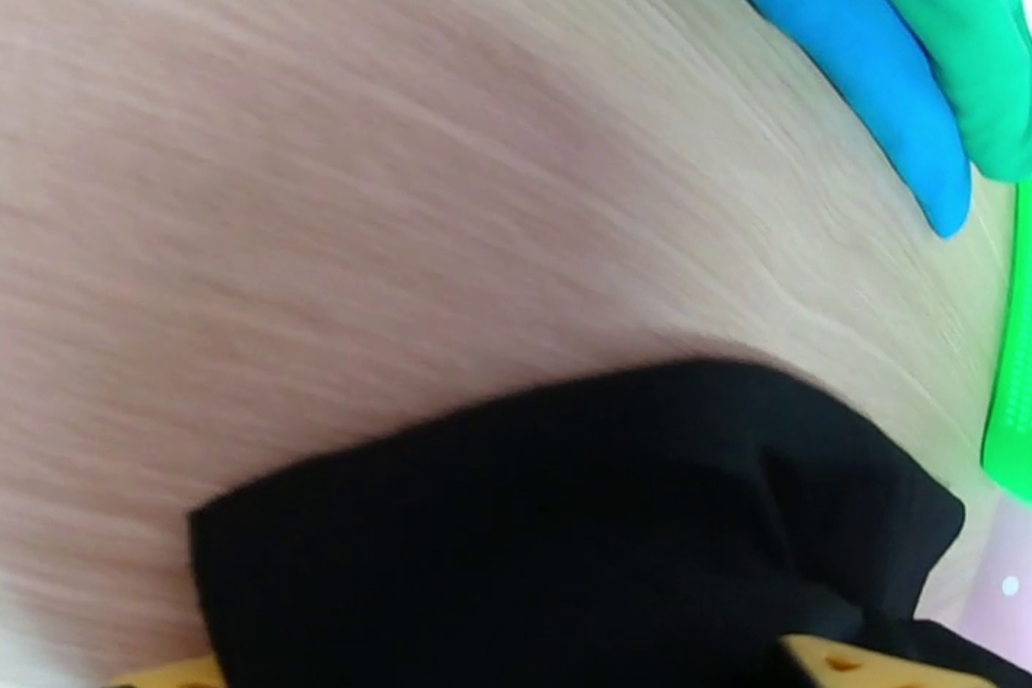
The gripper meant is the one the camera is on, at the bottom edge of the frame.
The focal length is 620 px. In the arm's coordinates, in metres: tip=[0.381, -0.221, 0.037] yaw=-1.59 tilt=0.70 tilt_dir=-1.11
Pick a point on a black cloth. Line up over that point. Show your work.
Black cloth: pixel (530, 595)
Spot straight below the gripper: (560, 672)
Error right in the picture ~ -0.001 m
Error up in the picture ~ 0.013 m
Picture right, in the arm's axes = (cos(yaw), sin(yaw)) = (cos(-1.59), sin(-1.59)) = (-0.019, -1.000)
Picture up, in the arm's axes = (-sin(yaw), cos(yaw)) = (1.000, -0.019)
Move = error right * picture right + error up * picture up = -0.001 * (-0.019, -1.000) + 0.013 * (1.000, -0.019) = (0.013, 0.001) m
New position = tip + move = (0.381, -0.221) + (0.013, 0.001) = (0.394, -0.220) m
Distance to move = sqrt(0.013**2 + 0.001**2) = 0.013 m
Lined up already (within 0.02 m)? 0.013 < 0.02, so yes
